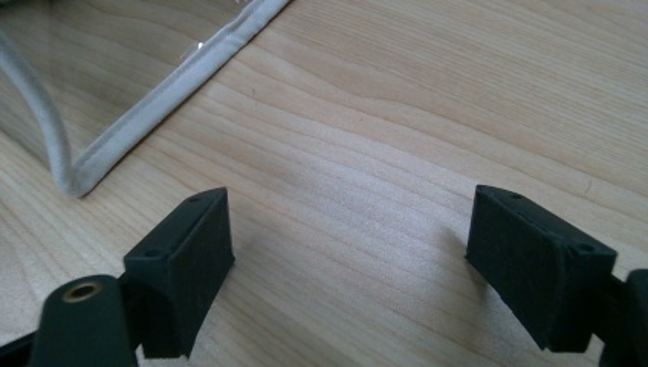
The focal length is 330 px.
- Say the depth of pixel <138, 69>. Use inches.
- about 5.9 inches
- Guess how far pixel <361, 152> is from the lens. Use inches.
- about 5.0 inches
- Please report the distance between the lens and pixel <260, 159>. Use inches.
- about 5.0 inches
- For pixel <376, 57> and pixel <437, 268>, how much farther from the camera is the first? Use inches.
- about 1.9 inches
